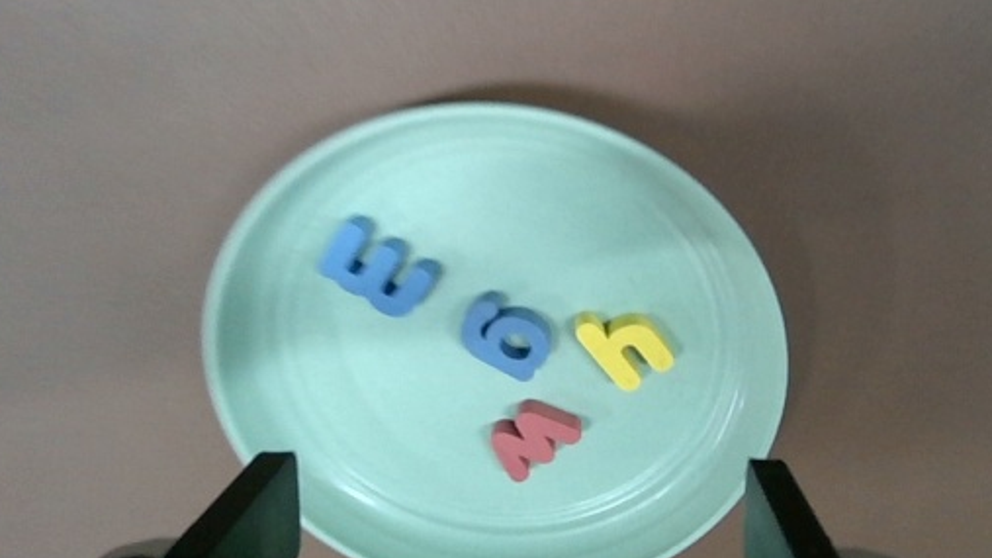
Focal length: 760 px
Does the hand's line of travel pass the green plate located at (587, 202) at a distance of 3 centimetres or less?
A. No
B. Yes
A
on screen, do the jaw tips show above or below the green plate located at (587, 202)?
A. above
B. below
B
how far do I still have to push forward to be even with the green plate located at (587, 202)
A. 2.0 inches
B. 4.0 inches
B
